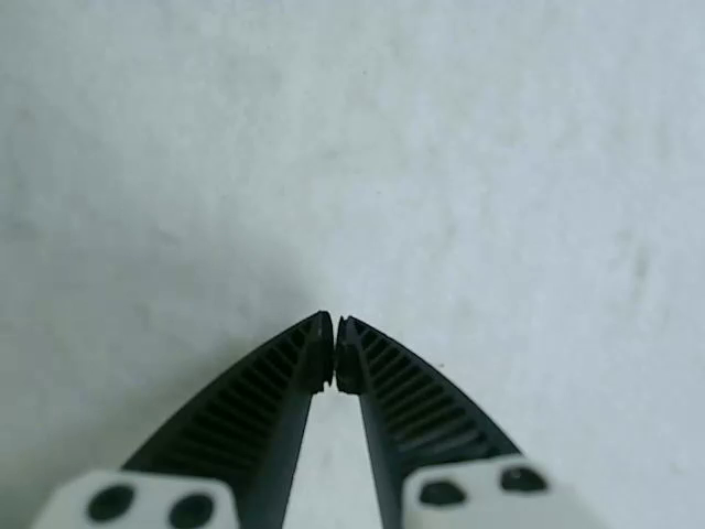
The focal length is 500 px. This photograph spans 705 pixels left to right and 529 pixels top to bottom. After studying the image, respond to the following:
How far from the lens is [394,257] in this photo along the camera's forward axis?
159mm

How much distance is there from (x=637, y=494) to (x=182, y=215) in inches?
7.60

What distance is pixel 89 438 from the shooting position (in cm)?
14.0

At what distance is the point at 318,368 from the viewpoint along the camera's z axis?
0.394 ft

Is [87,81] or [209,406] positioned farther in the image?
[87,81]

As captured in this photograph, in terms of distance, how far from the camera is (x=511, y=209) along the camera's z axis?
0.550ft

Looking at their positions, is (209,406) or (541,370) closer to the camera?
(209,406)

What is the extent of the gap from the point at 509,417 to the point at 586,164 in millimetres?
92

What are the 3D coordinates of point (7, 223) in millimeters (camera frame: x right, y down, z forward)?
(-94, -11, 132)

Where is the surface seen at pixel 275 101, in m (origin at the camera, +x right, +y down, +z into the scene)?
(-0.026, -0.048, 0.147)

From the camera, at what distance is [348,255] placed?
155mm

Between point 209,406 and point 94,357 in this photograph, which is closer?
point 209,406

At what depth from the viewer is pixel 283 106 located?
0.148m

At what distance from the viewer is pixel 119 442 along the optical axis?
14.2cm

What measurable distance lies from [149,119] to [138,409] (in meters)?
0.082

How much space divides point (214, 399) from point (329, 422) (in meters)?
0.066

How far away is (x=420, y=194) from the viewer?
15.9 centimetres

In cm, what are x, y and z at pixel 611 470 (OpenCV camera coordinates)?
(9.3, 7.7, 18.6)

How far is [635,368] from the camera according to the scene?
185mm
